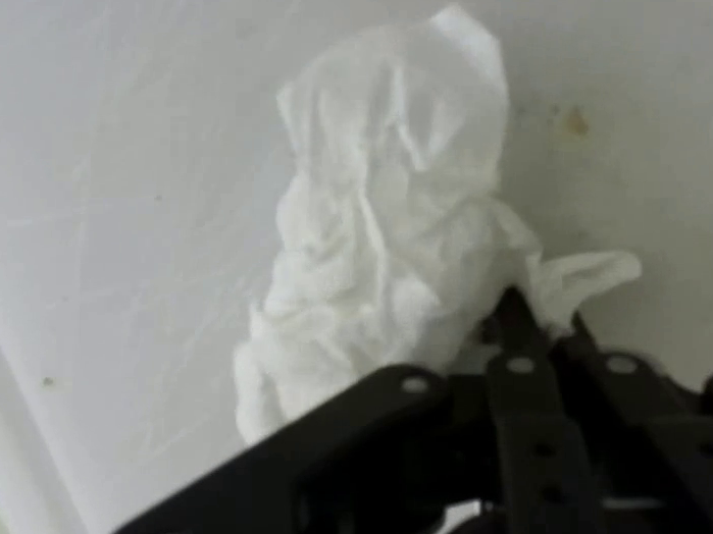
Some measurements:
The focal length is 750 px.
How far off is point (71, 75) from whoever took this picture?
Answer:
About 15.3 cm from the camera.
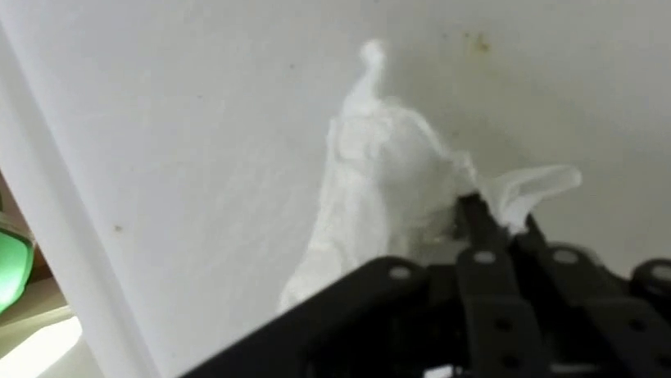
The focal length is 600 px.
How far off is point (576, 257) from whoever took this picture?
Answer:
About 12.5 cm from the camera.
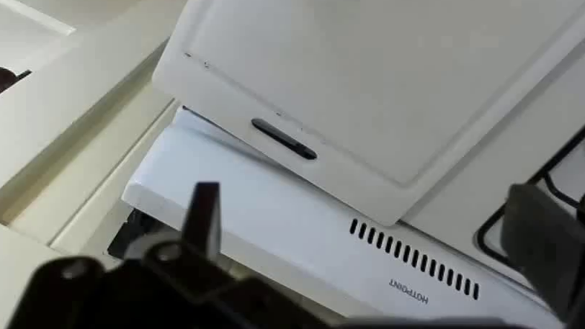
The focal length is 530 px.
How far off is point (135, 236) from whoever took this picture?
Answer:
About 54.6 cm from the camera.
